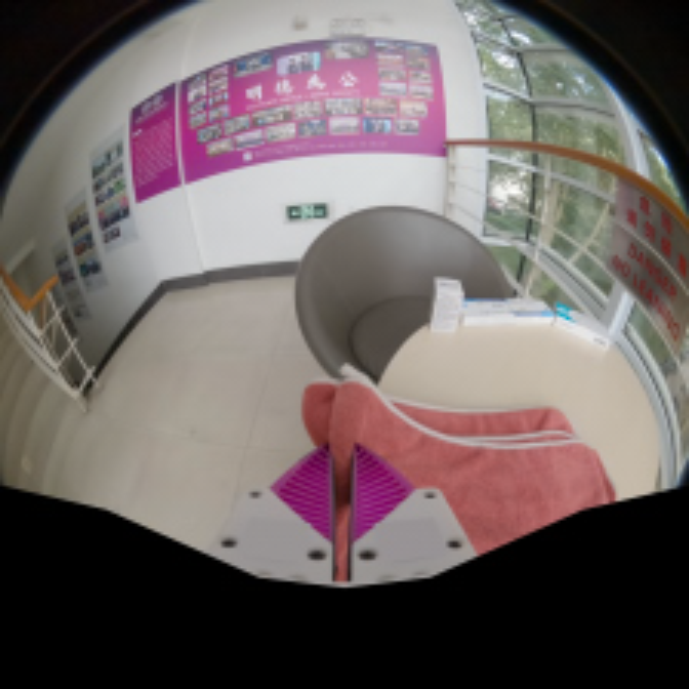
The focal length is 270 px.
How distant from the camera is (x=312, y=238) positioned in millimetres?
2154

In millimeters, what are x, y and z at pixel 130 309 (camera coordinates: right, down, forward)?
(-2676, -429, 2533)

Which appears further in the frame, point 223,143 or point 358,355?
point 223,143

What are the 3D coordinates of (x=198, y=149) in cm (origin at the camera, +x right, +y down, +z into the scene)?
(-123.1, -163.2, 153.2)

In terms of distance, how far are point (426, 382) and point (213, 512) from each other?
1.03 meters

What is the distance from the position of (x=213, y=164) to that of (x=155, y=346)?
155.8cm

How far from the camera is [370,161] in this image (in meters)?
1.71

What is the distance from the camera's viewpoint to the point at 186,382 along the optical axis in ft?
4.61

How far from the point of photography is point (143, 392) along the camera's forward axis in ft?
4.41

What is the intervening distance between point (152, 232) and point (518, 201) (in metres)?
3.53

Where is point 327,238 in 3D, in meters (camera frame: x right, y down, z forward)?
(-0.063, -0.380, 0.923)

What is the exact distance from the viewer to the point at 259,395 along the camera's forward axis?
4.350 ft

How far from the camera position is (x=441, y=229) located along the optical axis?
95.8 cm

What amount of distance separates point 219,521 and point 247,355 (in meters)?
1.00

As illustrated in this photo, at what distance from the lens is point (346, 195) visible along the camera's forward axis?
190.9 centimetres

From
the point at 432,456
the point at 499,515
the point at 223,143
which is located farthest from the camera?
the point at 223,143

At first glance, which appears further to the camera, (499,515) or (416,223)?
(416,223)

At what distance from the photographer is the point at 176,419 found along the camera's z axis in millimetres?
1193

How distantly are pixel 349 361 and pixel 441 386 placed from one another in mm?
470

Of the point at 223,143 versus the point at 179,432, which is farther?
the point at 223,143

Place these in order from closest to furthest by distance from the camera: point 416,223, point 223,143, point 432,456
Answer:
point 432,456
point 416,223
point 223,143

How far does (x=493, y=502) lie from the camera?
180 millimetres

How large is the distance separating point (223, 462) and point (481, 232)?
251.0 centimetres
